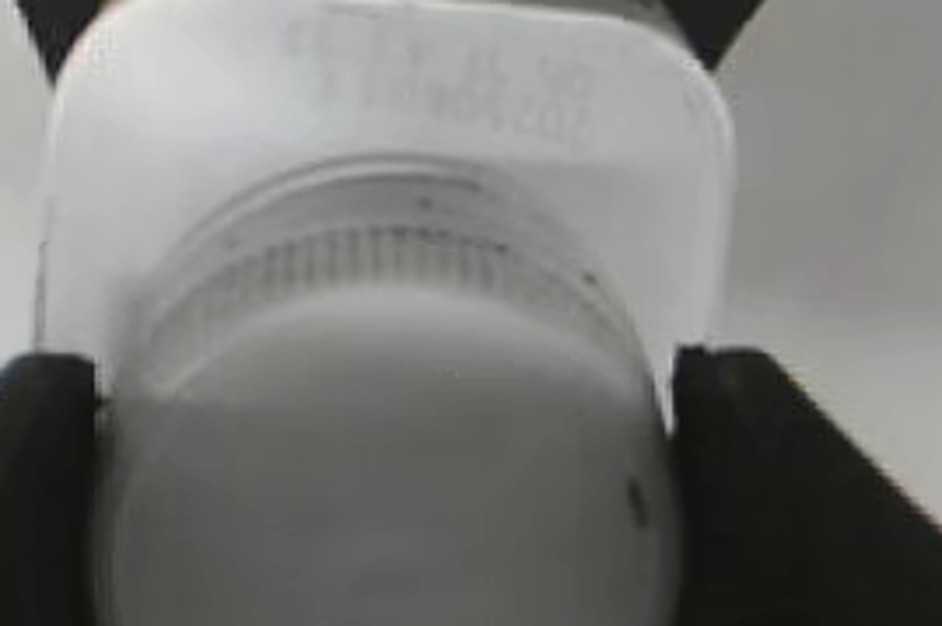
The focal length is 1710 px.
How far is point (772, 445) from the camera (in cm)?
10.1
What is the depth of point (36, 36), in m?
0.15
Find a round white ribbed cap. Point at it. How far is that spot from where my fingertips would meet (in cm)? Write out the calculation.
Where the fingertips would meet: pixel (390, 486), depth: about 12.1 cm
Round white ribbed cap: pixel (386, 522), depth: about 10.9 cm
Forward = object depth - fingertip depth = 10.9 - 12.1 = -1.2 cm
Right of the fingertips: about 0.0 cm
Down from the fingertips: about 0.0 cm
Total distance = sqrt(forward^2 + right^2 + down^2) = sqrt((-1.2)^2 + 0.0^2 + 0.0^2) = 1.2 cm
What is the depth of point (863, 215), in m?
0.24
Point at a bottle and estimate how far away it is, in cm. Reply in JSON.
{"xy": [386, 187], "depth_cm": 12.3}
